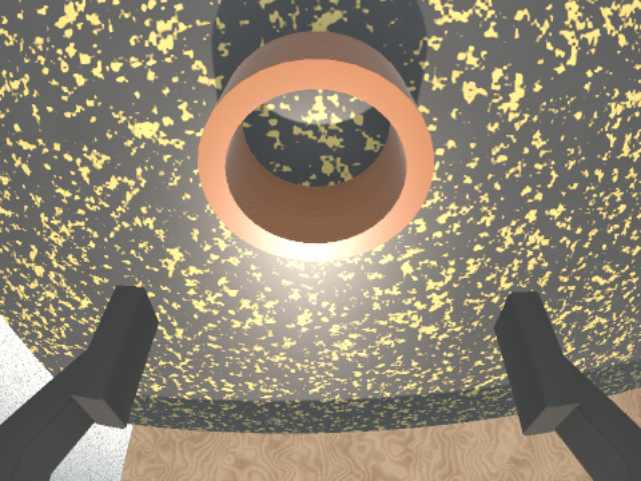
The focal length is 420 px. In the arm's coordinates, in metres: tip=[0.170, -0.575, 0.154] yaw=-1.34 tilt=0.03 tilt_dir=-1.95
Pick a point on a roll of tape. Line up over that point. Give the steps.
Roll of tape: pixel (323, 209)
Spot straight below the gripper: (322, 107)
Gap right in the image ≈ 0.000 m
Gap up in the image ≈ -0.048 m
Image right, in the arm's axes = (cos(yaw), sin(yaw)) = (cos(-1.34), sin(-1.34)) = (0.229, -0.973)
Image up, in the arm's axes = (-sin(yaw), cos(yaw)) = (0.973, 0.229)
Move = gap right × image right + gap up × image up = 0.000 × (0.229, -0.973) + (-0.048) × (0.973, 0.229) = (-0.047, -0.011) m
Goal = tip + move = (0.170, -0.575) + (-0.047, -0.011) = (0.123, -0.586) m
Distance to move = √((-0.047)² + (-0.011)²) = 0.048 m
Lined up already (within 0.02 m)? 0.048 ≥ 0.02, so no
